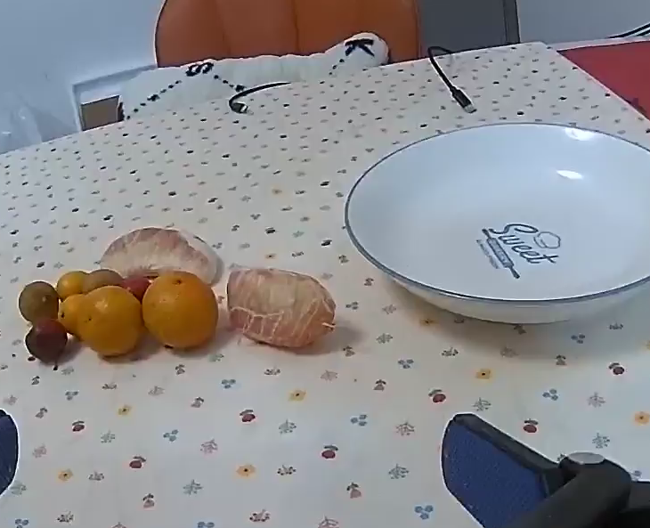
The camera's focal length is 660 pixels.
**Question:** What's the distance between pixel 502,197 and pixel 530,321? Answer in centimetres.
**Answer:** 14.1 cm

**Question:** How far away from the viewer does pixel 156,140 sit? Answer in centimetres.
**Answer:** 64.2 cm

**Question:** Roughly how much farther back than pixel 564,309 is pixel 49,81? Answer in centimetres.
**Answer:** 152.0 cm

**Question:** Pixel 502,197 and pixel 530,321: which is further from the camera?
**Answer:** Pixel 502,197

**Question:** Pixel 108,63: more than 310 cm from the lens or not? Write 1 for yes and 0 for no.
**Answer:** 0

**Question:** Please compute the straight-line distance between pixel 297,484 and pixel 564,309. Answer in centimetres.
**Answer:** 13.9 cm

